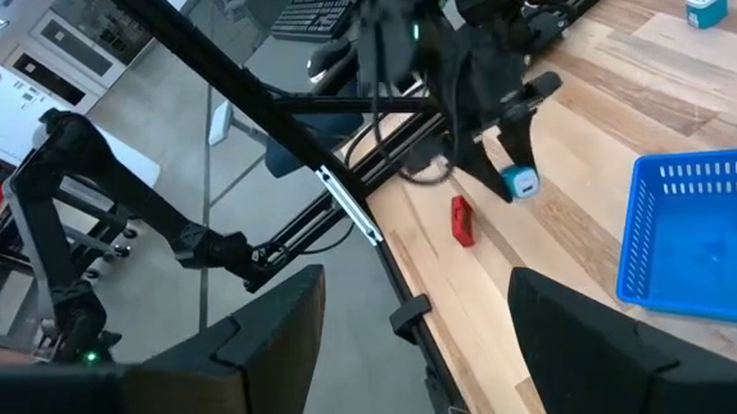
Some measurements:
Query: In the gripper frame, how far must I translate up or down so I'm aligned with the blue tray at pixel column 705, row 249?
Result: Down: 4.4 inches.
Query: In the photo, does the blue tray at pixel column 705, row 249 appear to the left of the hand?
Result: Nope.
